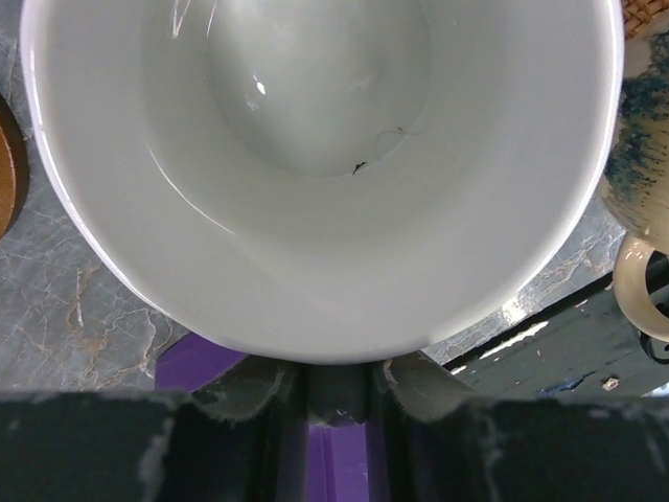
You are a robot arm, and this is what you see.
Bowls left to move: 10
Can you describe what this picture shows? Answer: A gripper's dark fingers are at the near rim of a shiny white bowl on a grey marbled surface, with a cream and blue-green mug off to the right and part of a round brown object on the left.
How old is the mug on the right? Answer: I can't tell the mug's age from a photo.
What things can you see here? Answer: White bowl, patterned mug, round brown object, something purple, dark scuffed surface, gripper fingers.
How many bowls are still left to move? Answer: There are 10 bowls left to move.
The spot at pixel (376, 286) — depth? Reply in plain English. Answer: Approximately 4.3 inches.
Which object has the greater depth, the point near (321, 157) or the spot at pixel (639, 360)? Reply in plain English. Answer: Looks like the spot at pixel (639, 360).
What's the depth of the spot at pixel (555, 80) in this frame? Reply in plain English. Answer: Depth: 3.6 inches.
